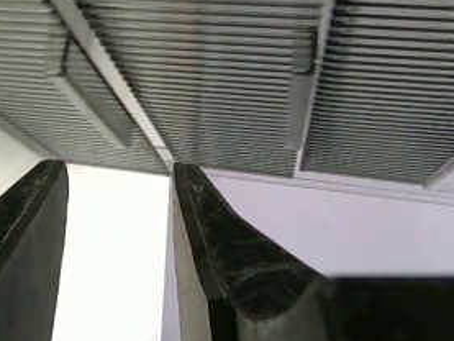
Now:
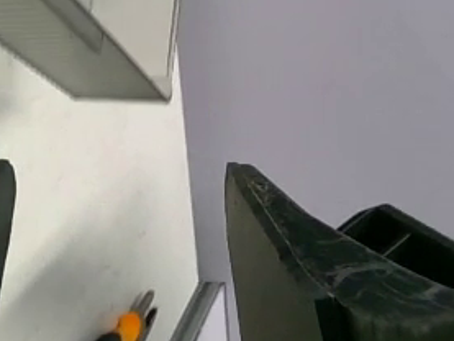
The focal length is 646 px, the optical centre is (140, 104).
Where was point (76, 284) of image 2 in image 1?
out of view
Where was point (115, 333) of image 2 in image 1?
out of view
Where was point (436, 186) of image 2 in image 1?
out of view
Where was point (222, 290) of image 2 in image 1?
out of view
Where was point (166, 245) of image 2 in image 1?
out of view
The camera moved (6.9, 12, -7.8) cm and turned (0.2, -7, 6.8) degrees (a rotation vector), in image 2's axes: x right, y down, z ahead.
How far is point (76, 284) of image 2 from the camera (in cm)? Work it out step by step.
Same point in image 1: out of view, so can't triangulate
Depth ≈ 43.6 cm
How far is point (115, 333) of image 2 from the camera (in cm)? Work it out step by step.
Same point in image 1: out of view, so can't triangulate
Depth ≈ 47.9 cm
